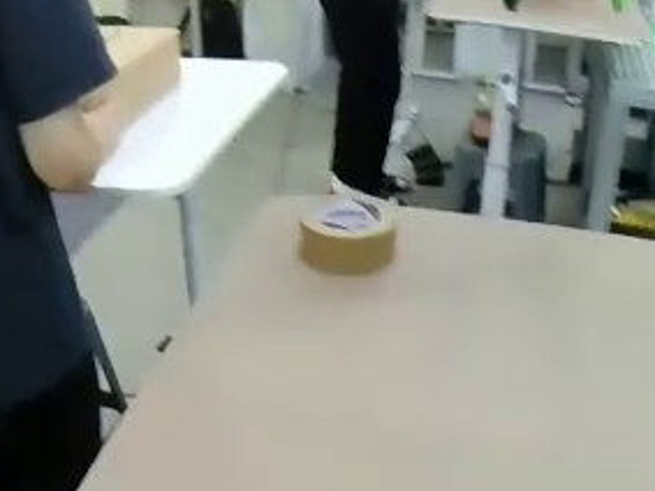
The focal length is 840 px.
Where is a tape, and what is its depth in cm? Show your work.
Position in the image: (352, 239)
Endpoints: (305, 217), (391, 249)
Apparent span = √((391 - 305)² + (249 - 217)²) = 92 px
True span ≈ 10.4 cm
Distance = focal length · true span / apparent span = 840 · 10.4 / 92 = 95.0 cm
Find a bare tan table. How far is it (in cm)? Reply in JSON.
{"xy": [440, 468], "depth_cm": 67.7}
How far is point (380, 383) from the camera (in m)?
0.760
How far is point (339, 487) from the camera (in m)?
0.654
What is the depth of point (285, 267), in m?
0.910
